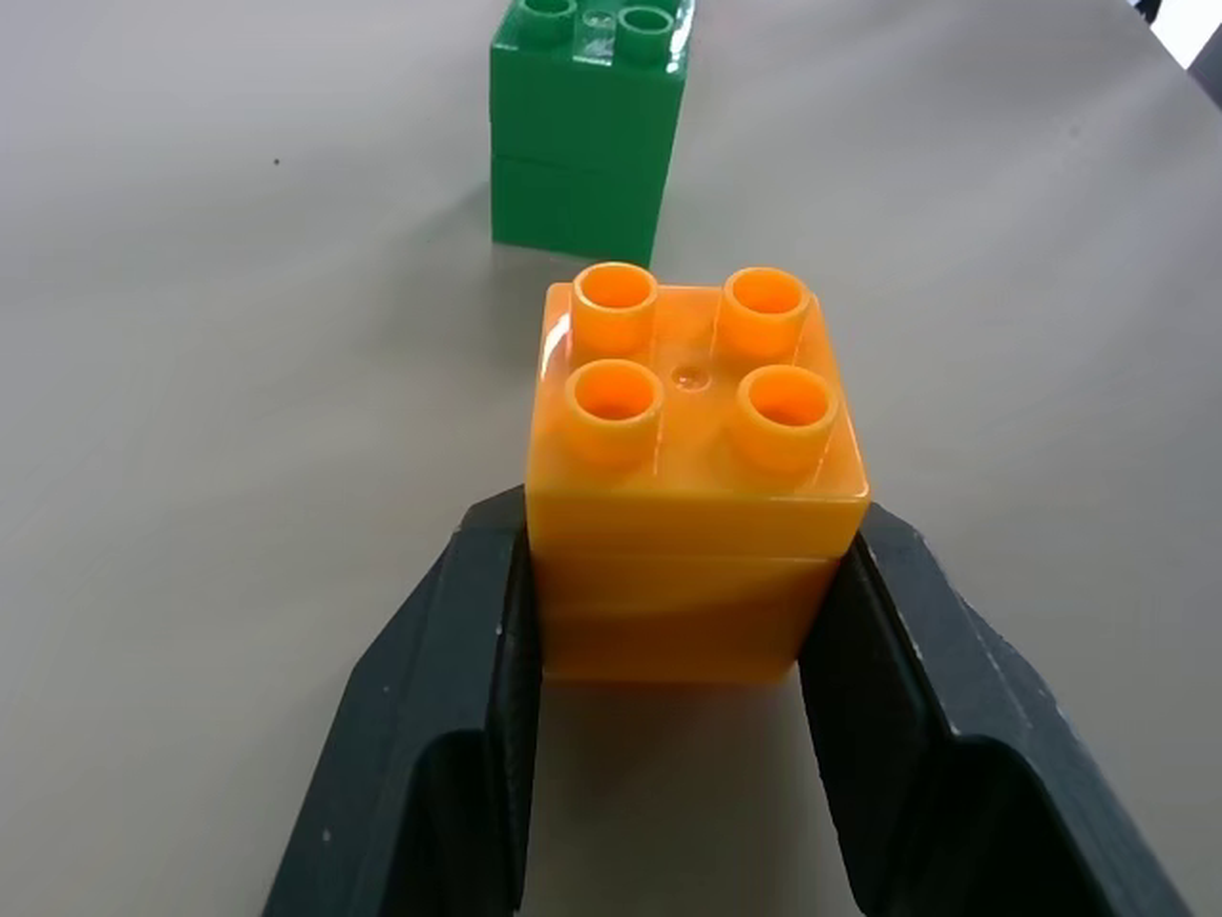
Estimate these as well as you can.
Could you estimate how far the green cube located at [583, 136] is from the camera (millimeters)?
130 mm.

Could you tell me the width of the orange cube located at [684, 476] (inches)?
1.3 in.

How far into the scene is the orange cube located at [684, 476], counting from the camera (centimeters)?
7.1 cm.

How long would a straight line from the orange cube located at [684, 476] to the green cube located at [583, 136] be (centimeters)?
8.3 cm.

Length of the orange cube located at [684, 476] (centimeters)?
4.6 cm.

